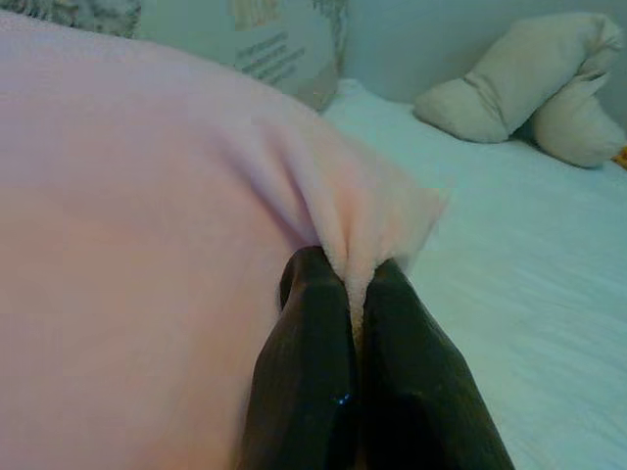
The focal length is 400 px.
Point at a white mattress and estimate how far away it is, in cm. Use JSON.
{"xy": [509, 294], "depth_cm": 47.0}
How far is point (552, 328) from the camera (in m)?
0.437
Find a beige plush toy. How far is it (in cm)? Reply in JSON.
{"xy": [519, 89], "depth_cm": 82.4}
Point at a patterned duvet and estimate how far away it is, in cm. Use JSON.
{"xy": [284, 44], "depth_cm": 68.4}
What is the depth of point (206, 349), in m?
0.084
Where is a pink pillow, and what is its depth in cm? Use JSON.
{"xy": [137, 246], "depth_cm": 10.1}
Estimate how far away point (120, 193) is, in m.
0.107
